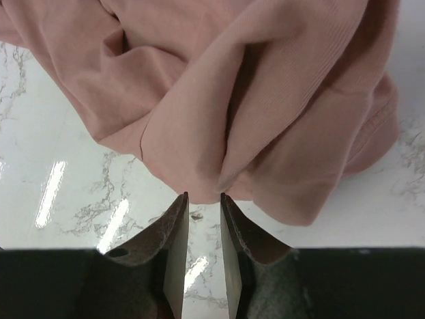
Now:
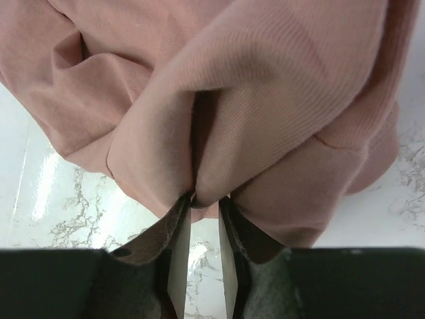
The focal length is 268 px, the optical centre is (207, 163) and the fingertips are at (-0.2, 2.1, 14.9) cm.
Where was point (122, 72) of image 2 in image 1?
[160, 61]
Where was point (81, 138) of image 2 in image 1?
[115, 123]
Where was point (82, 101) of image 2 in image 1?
[124, 86]
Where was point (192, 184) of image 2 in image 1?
[222, 158]
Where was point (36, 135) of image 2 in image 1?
[71, 123]
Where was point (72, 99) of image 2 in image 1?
[115, 84]
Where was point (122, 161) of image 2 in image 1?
[156, 140]
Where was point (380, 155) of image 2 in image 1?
[382, 137]
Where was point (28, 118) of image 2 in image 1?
[66, 107]
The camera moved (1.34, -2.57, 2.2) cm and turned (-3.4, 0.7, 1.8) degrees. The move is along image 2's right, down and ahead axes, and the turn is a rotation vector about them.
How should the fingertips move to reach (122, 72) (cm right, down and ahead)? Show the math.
Same point in image 1: (160, 61)
Lens distortion: small
With the camera's turn undone = (160, 61) rotated by (3.4, -0.7, -1.8) degrees = (152, 44)
Parallax in x = 152 - 122 = 30 px
Pixels from centre = 152 - 207 = -55 px
Depth = (focal length · move right - pixels from centre · move ahead) / parallax = (268 · 1.34 - (-55) · 2.2) / 30 = (359.12 - (-121)) / 30 = 480.12 / 30 = 16.0 cm
Right of the camera = (x - centre x) · depth / focal length = (122 - 207) · 16.0 / 268 = -5.1 cm
Down from the camera = (y - centre y) · depth / focal length = (72 - 163) · 16.0 / 268 = -5.4 cm
From the fingertips = (right, down, depth) - fingertips = (-5.1, -5.4, 16.0) - (-0.2, 2.1, 14.9) = (-4.9, -7.5, 1.1) cm
Between the fingers? no
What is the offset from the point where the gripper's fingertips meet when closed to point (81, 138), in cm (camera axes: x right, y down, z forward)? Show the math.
Same point in image 1: (115, 123)
Lens distortion: small
With the camera's turn undone = (115, 123) rotated by (3.4, -0.7, -1.8) degrees = (109, 109)
Parallax in y = 109 - 138 = -29 px
Pixels from centre = 109 - 163 = -54 px
Depth = (focal length · move down - pixels from centre · move ahead) / parallax = (268 · (-2.57) - (-54) · 2.2) / (-29) = (-688.76 - (-118.8)) / (-29) = -569.96 / (-29) = 19.7 cm
Right of the camera = (x - centre x) · depth / focal length = (81 - 207) · 19.7 / 268 = -9.3 cm
Down from the camera = (y - centre y) · depth / focal length = (138 - 163) · 19.7 / 268 = -1.8 cm
From the fingertips = (right, down, depth) - fingertips = (-9.3, -1.8, 19.7) - (-0.2, 2.1, 14.9) = (-9.1, -3.9, 4.8) cm
Between the fingers? no
